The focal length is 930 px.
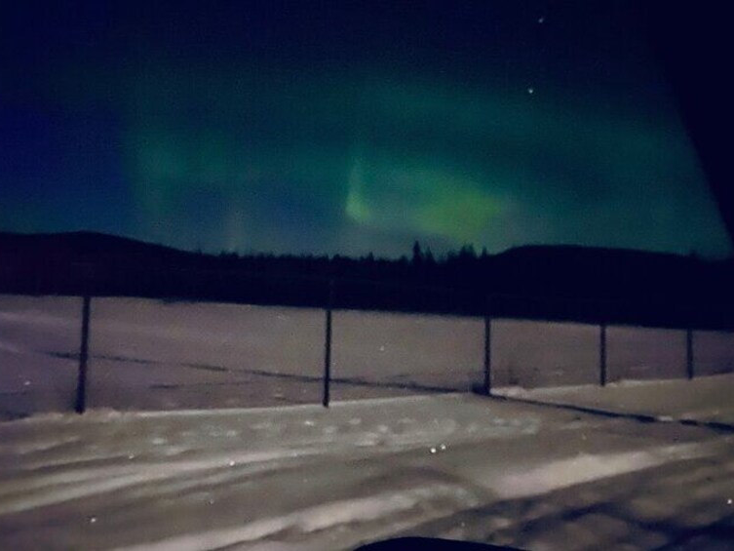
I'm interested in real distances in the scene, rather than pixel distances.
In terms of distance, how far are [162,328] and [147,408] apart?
18708mm

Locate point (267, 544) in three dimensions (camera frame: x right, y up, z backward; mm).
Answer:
(-614, -1661, -5706)

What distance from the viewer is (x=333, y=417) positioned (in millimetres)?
11347

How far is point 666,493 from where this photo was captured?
25.3ft

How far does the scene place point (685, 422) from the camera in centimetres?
1203

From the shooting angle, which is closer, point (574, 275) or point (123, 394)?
point (123, 394)

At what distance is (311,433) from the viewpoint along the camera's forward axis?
9976mm

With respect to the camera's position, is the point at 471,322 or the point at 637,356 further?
the point at 471,322

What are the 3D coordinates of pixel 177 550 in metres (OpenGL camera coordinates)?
(-1.12, -1.63, -5.49)

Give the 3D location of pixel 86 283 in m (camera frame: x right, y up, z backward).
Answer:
(-3.36, -0.09, -11.04)

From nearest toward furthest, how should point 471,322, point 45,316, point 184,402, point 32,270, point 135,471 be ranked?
point 135,471 → point 184,402 → point 32,270 → point 45,316 → point 471,322

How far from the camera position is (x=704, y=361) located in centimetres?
2616

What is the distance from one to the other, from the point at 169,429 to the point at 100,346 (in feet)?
43.0

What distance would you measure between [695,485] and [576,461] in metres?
1.16

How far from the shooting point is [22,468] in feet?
24.2

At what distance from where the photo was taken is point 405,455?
8639 mm

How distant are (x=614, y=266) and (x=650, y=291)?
19.3 ft

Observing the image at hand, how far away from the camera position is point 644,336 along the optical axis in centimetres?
3595

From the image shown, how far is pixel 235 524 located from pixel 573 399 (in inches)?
362

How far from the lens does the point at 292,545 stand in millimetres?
5712

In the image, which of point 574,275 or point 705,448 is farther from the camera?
point 574,275

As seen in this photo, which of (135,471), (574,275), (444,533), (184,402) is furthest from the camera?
(574,275)

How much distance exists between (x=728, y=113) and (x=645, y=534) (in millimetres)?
6226
